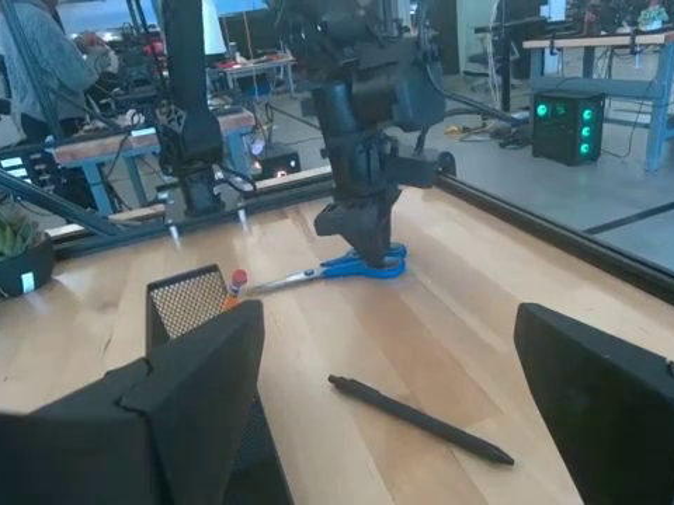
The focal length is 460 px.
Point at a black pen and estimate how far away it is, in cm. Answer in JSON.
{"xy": [348, 386], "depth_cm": 34.9}
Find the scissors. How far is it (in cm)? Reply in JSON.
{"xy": [343, 267], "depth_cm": 52.2}
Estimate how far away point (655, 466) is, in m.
0.067
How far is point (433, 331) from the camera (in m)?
0.406
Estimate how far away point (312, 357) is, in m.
0.398
